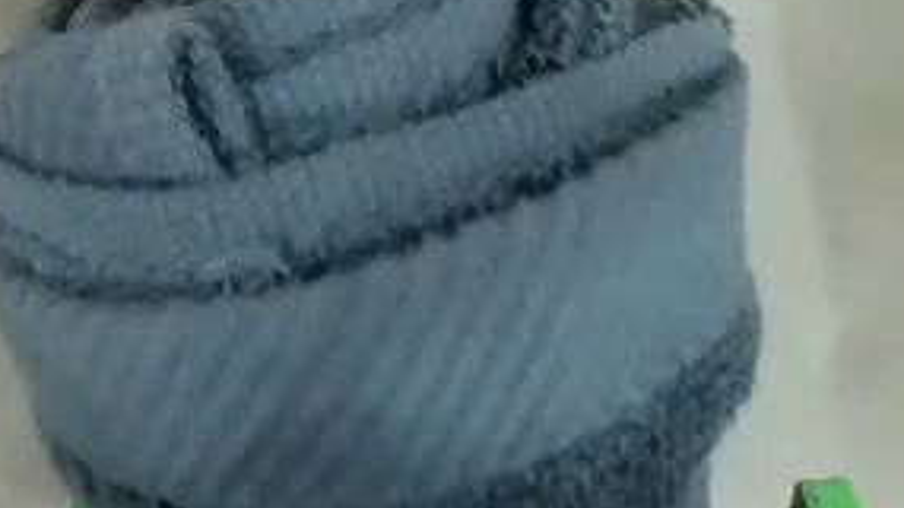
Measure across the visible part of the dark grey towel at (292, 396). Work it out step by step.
Physical size ≈ 6.8 cm
Opposite edges: (30, 398), (747, 394)
Size in pixels = √((747 - 30)² + (398 - 394)²) = 717 px
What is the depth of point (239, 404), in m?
0.091
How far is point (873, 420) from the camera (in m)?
0.235
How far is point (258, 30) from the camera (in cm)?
9.2
